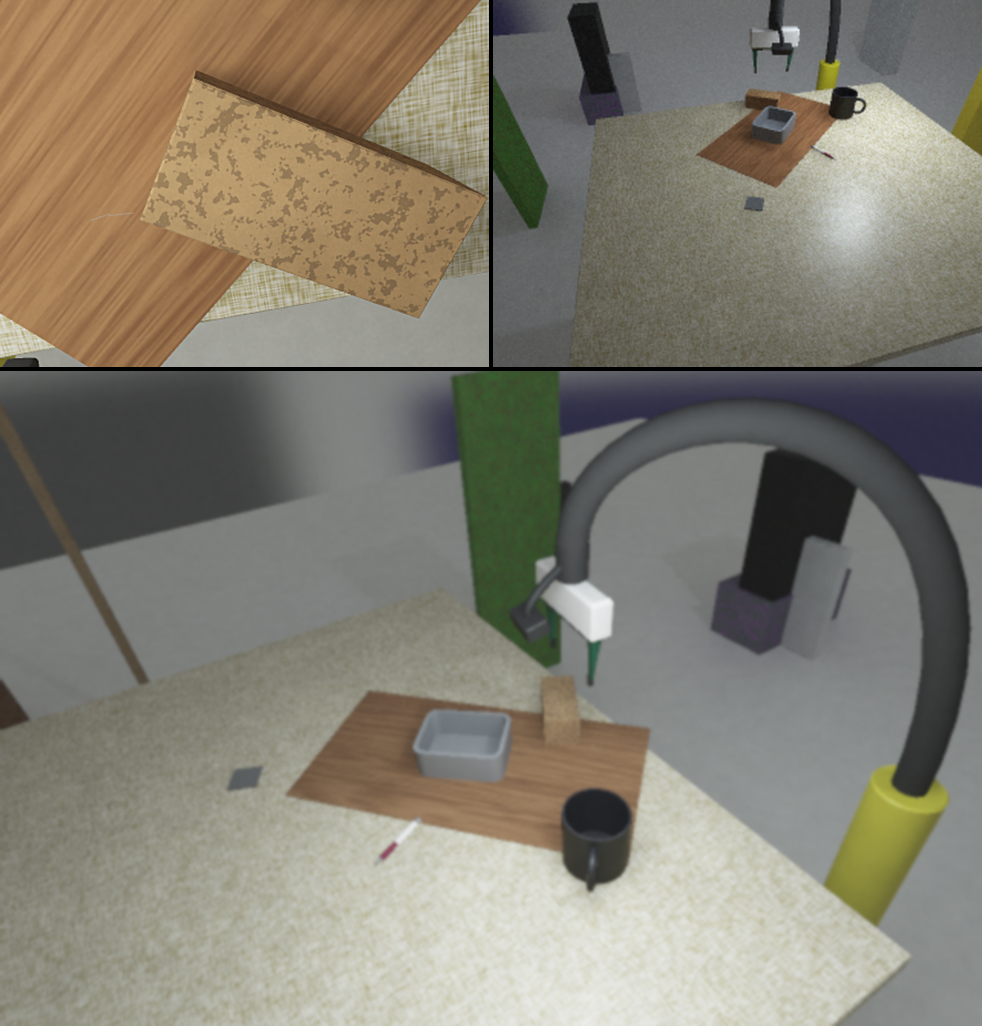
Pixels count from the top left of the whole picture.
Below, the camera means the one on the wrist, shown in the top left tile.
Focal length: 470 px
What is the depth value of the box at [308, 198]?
approximately 178 mm
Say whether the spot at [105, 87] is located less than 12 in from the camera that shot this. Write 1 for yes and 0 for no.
1
